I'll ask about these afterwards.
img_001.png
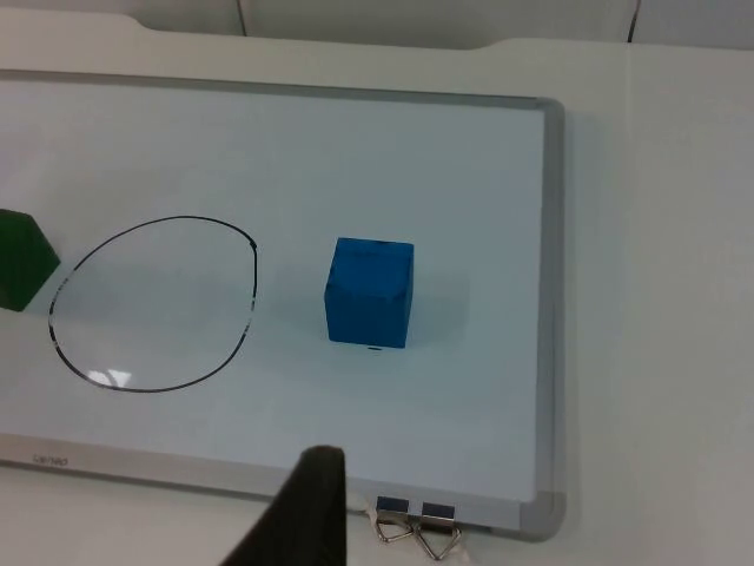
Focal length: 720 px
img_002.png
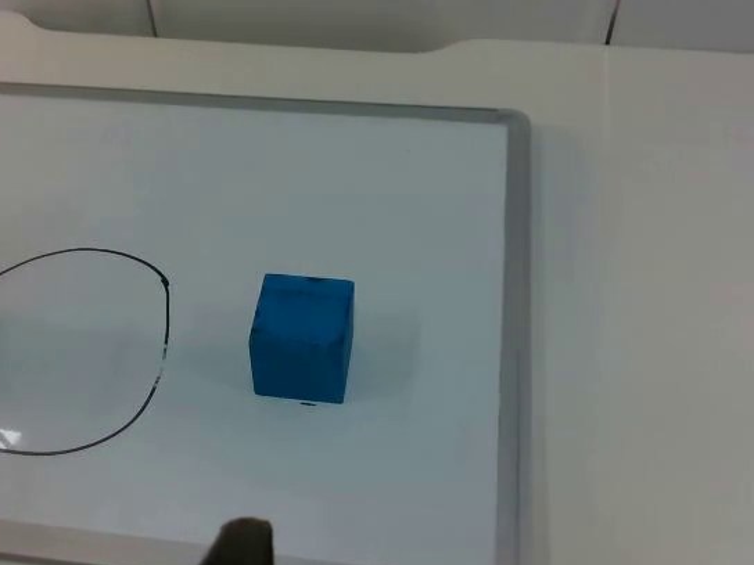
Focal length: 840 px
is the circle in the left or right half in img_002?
Left
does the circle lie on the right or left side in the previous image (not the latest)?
Left
